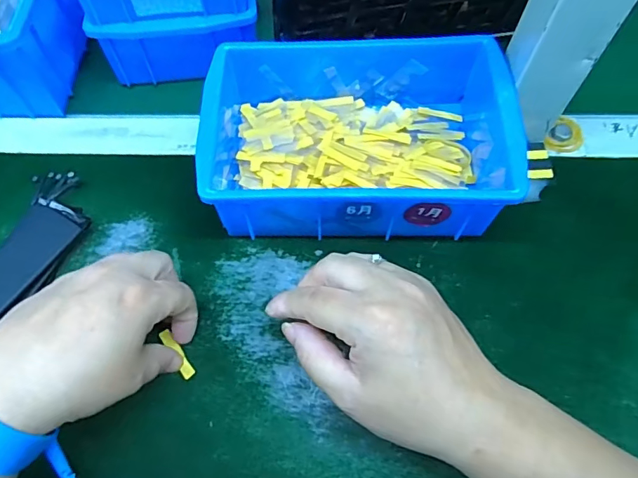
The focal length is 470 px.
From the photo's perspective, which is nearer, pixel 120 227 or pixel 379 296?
pixel 379 296

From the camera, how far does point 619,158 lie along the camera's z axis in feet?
1.23

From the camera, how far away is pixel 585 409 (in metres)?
0.28

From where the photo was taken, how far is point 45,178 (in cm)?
35.6

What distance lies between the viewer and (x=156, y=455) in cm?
26.2

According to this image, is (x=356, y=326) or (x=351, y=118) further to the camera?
(x=351, y=118)

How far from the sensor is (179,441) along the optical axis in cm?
26.7

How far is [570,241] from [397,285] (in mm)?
191

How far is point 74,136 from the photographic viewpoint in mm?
377

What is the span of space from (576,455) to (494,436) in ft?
0.12

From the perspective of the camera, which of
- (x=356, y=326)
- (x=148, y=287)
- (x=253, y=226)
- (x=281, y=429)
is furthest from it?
(x=253, y=226)

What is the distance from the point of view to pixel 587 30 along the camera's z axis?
0.913 feet

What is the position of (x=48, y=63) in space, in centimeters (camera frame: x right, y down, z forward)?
(-21.5, -13.9, 36.7)

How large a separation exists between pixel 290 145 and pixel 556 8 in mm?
178

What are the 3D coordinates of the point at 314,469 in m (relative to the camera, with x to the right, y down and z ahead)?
(-0.003, 0.132, 0.262)

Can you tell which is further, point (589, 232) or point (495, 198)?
point (589, 232)

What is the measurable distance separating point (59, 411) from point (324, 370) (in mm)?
121

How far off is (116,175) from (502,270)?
29.5 cm

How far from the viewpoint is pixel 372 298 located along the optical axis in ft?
0.69

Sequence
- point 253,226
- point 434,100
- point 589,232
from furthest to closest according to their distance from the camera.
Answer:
point 434,100
point 589,232
point 253,226

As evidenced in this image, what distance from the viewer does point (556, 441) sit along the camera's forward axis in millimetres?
209

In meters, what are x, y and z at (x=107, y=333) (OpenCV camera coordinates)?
(-0.100, 0.044, 0.214)

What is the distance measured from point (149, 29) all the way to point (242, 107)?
90 millimetres
